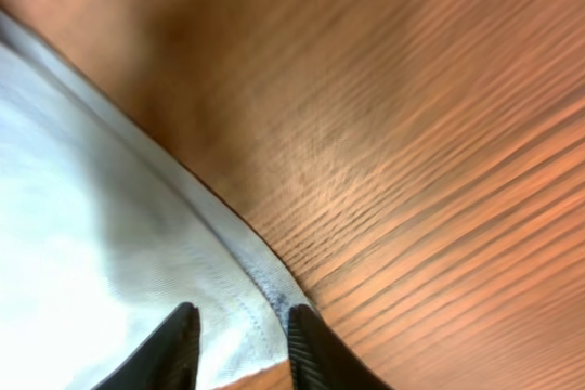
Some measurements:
Tell me how much farther the gripper must advance to line up with the cloth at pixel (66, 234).
=> 2.2cm
Which direction and how far sideways to align the fingertips with the cloth?
=> left: 5.5cm
Which way in the onboard image, up or down, gets the tool pointing at the cloth?
=> up
